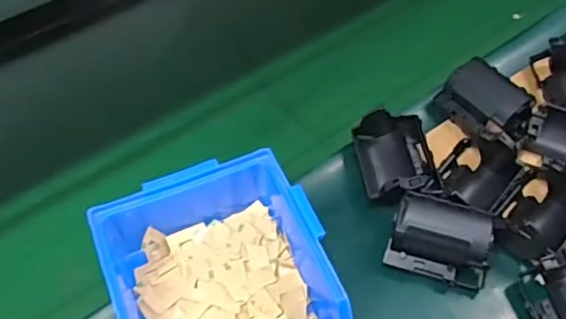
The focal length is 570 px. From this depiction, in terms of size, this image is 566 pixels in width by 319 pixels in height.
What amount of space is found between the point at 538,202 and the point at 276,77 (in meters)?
0.256

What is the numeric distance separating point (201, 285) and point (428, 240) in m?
0.155

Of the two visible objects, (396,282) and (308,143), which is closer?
(396,282)

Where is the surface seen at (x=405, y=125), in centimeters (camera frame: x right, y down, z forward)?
(9.7, -2.7, 44.4)

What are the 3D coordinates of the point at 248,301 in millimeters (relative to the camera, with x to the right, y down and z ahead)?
(-22, 93, 370)

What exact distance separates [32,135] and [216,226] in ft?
1.113

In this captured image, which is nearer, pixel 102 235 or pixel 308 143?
pixel 102 235

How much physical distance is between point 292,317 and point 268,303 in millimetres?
21

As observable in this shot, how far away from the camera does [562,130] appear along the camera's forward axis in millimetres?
452

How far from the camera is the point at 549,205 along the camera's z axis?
1.359 ft

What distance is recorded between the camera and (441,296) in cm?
39.3

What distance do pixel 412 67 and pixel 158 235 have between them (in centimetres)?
29.6

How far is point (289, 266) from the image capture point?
1.280ft

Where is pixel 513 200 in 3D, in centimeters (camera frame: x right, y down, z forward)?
(17.5, 3.1, 41.9)

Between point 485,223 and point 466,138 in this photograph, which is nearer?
point 485,223

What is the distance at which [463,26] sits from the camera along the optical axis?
57.7cm

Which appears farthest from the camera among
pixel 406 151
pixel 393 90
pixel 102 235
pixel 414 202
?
pixel 393 90

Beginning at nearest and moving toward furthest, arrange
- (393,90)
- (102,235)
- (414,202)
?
1. (102,235)
2. (414,202)
3. (393,90)

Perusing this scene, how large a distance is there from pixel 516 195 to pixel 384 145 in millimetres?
107

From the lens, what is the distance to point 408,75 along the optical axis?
0.535 meters

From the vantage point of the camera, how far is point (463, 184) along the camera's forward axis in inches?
16.78

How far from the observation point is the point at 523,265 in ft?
1.320

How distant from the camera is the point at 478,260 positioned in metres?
0.366
